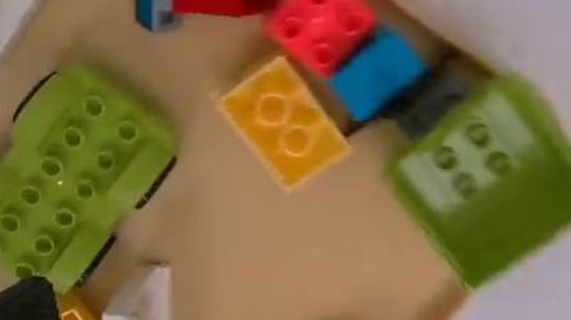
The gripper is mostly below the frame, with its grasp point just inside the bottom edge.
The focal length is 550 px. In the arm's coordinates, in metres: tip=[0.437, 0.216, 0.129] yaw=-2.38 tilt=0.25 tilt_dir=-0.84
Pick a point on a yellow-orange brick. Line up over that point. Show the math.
Yellow-orange brick: at (282, 125)
Where the gripper would land: (319, 122)
Offset right in the image ~ -0.016 m
Offset up in the image ~ -0.001 m
Image right, in the arm's axes = (cos(yaw), sin(yaw)) = (cos(-2.38), sin(-2.38)) = (-0.724, -0.690)
Image up, in the arm's axes = (-sin(yaw), cos(yaw)) = (0.690, -0.724)
Move = offset right * image right + offset up * image up = -0.016 * (-0.724, -0.690) + (-0.001) * (0.690, -0.724) = (0.011, 0.012) m
Target = tip + move = (0.437, 0.216) + (0.011, 0.012) = (0.448, 0.228) m
Distance to move = sqrt(0.011**2 + 0.012**2) = 0.016 m
Lined up already (within 0.02 m)? 0.016 < 0.02, so yes
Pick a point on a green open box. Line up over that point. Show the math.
Green open box: at (498, 180)
Where the gripper would land: (319, 122)
Offset right in the image ~ 0.071 m
Offset up in the image ~ -0.021 m
Image right, in the arm's axes = (cos(yaw), sin(yaw)) = (cos(-2.38), sin(-2.38)) = (-0.724, -0.690)
Image up, in the arm's axes = (-sin(yaw), cos(yaw)) = (0.690, -0.724)
Move = offset right * image right + offset up * image up = 0.071 * (-0.724, -0.690) + (-0.021) * (0.690, -0.724) = (-0.066, -0.034) m
Target = tip + move = (0.437, 0.216) + (-0.066, -0.034) = (0.371, 0.182) m
Distance to move = sqrt((-0.066)**2 + (-0.034)**2) = 0.074 m
Lined up already (within 0.02 m)? 0.074 >= 0.02, so no
